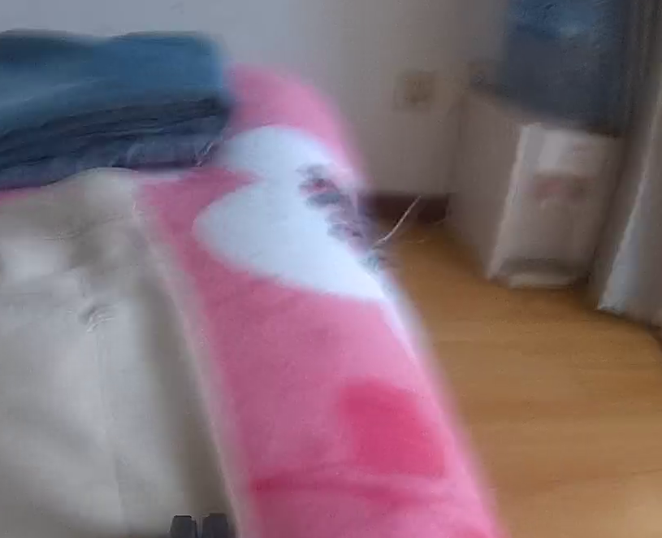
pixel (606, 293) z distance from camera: 1.270 m
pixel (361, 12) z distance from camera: 1.238 m
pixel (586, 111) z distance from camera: 1.255 m
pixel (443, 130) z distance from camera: 1.391 m
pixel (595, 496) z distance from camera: 0.844 m
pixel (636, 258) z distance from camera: 1.213 m
